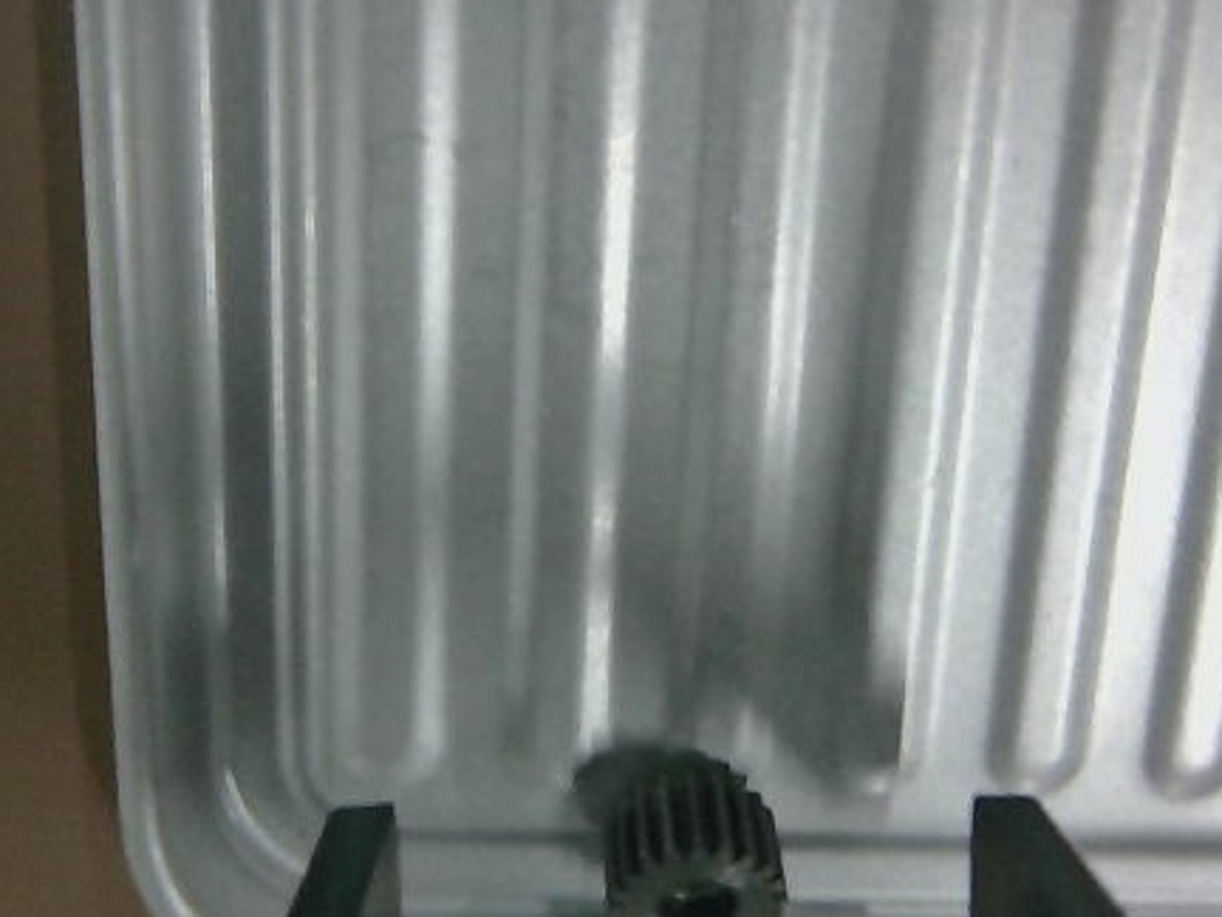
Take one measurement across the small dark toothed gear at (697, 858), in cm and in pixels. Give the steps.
Real span ~ 2.0 cm
Edge pixels: (608, 862), (780, 855)
Span in pixels = sqrt((780 - 608)**2 + (862 - 855)**2) = 172 px
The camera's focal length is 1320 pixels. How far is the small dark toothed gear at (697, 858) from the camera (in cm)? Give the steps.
Depth = focal length * real span / span in pixels = 1320 * 2.0 / 172 = 15.3 cm
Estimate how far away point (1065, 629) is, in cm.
16.1
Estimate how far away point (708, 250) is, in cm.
14.8
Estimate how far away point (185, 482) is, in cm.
15.2
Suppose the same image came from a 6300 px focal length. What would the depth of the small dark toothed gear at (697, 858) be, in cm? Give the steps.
Depth = focal length * real span / span in pixels = 6300 * 2.0 / 172 = 73.3 cm
